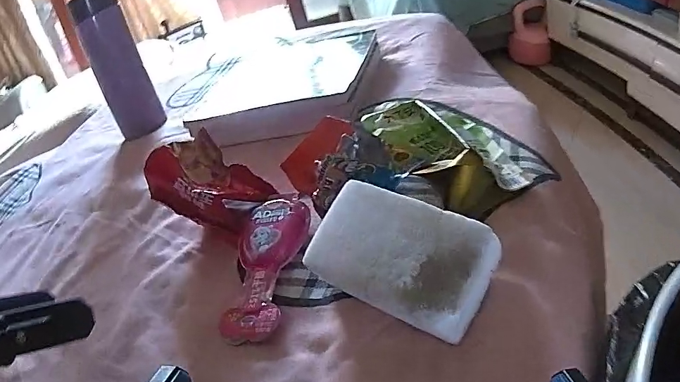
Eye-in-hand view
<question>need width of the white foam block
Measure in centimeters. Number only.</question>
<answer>4.8</answer>
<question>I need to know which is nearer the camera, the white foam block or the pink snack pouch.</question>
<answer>white foam block</answer>
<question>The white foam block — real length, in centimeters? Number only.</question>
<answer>7.9</answer>
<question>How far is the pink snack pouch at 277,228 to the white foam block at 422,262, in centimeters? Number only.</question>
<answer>10.0</answer>
